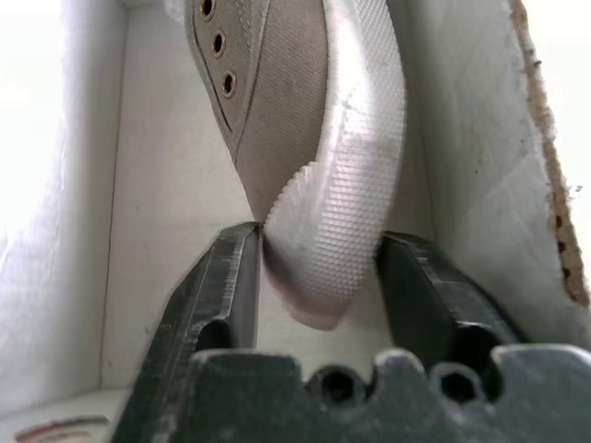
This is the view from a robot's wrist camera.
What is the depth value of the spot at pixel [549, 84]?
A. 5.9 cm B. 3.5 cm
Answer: A
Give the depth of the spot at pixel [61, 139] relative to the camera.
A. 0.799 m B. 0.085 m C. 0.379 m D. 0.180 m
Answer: D
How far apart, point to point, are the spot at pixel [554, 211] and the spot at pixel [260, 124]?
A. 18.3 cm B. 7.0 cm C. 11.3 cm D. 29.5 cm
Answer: B
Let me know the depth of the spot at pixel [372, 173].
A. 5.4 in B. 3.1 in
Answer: B
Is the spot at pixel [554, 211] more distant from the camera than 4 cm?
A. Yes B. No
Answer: A
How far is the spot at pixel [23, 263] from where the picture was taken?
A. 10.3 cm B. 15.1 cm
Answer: B
